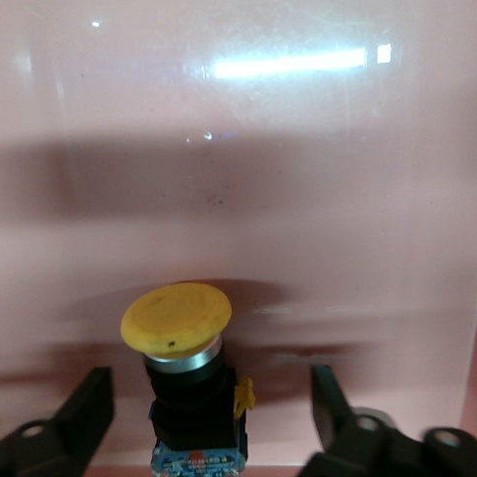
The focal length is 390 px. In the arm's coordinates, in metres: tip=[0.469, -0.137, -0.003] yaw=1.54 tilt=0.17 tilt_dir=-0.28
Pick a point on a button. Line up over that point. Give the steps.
Button: pixel (189, 383)
Spot straight below the gripper: (212, 380)
Gap right in the picture ≈ -0.006 m
Gap up in the picture ≈ 0.018 m
Picture right, in the arm's axes = (cos(yaw), sin(yaw)) = (cos(1.54), sin(1.54)) = (0.031, 1.000)
Picture up, in the arm's axes = (-sin(yaw), cos(yaw)) = (-1.000, 0.031)
Move = gap right × picture right + gap up × picture up = -0.006 × (0.031, 1.000) + 0.018 × (-1.000, 0.031) = (-0.018, -0.005) m
New position = tip + move = (0.469, -0.137) + (-0.018, -0.005) = (0.451, -0.142) m
Length of the move = √((-0.018)² + (-0.005)²) = 0.019 m
Lined up before moving (within 0.02 m)? 0.019 < 0.02, so yes
